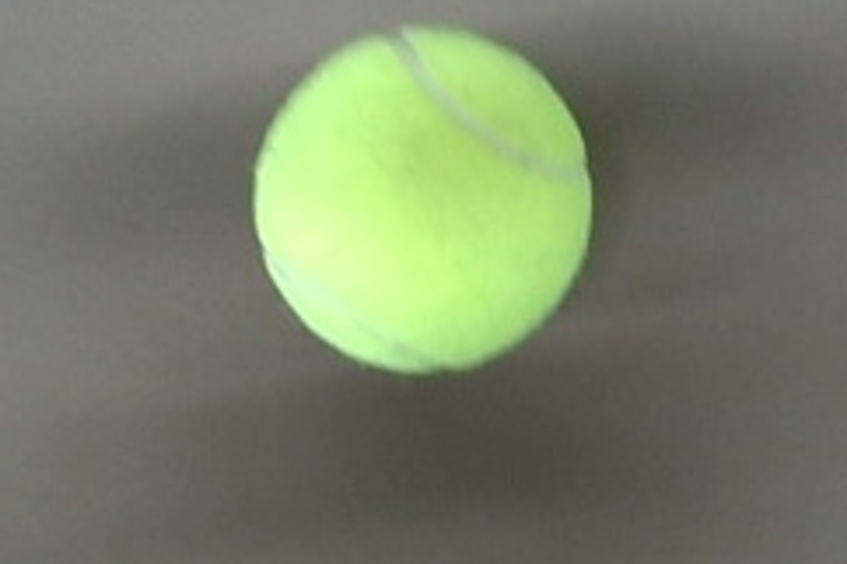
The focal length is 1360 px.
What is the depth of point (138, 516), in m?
0.310
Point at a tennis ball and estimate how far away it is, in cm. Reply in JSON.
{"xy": [418, 187], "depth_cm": 24.9}
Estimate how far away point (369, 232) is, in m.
0.250
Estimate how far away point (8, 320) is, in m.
0.300
